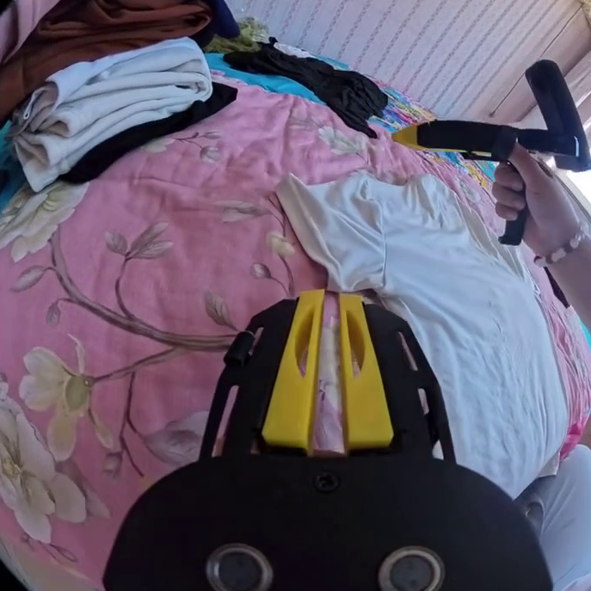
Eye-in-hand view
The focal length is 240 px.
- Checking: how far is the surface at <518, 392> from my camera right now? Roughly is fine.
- about 0.24 m
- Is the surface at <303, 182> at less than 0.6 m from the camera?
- yes
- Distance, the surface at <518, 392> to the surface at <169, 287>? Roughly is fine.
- about 0.45 m
